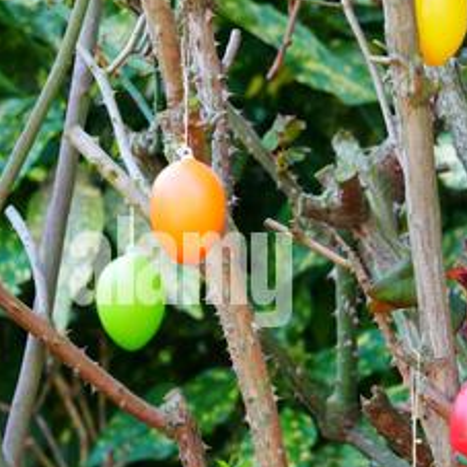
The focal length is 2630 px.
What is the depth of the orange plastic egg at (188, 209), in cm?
150.9
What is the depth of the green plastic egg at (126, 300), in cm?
162.1
